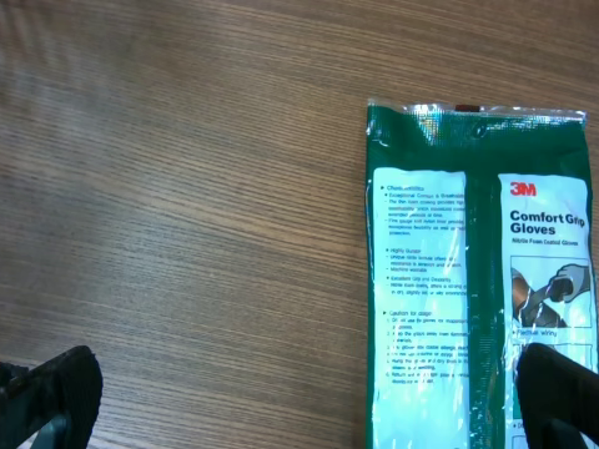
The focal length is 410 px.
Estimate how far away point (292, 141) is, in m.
0.24
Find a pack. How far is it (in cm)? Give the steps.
Pixel: (483, 280)
Endpoints: (370, 275), (593, 274)
Size in pixels = √((593 - 370)² + (275 - 274)²) = 223 px
Real size ≈ 12.8 cm
Depth = focal length × real size / size in pixels = 410 × 12.8 / 223 = 23.5 cm
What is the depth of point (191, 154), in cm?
23.7
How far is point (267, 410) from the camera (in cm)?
22.2
